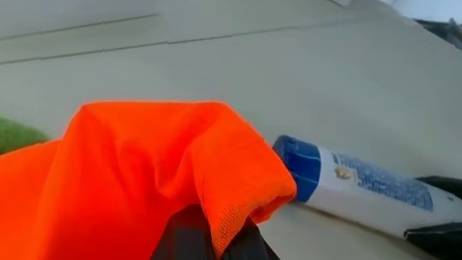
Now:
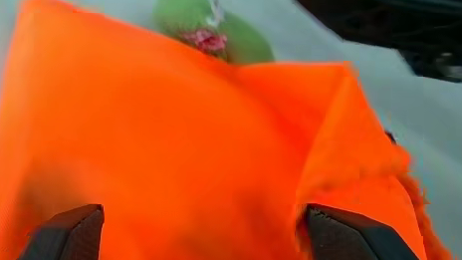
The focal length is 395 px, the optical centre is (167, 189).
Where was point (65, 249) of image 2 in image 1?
on the gripper
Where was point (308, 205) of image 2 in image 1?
on the gripper
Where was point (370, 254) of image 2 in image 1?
on the gripper
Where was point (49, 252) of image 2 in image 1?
on the gripper
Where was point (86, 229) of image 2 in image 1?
on the gripper
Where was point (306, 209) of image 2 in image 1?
on the gripper
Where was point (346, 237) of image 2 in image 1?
on the gripper
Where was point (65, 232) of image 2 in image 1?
on the gripper
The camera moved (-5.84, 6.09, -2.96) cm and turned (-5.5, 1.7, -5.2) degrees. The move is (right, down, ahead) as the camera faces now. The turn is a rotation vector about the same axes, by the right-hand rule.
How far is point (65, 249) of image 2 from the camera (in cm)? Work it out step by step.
In image 1: it moves with the camera, so can't triangulate
Depth by eye ≈ 7.4 cm
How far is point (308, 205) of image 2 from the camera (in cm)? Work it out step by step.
In image 1: it moves with the camera, so can't triangulate
Depth by eye ≈ 10.1 cm
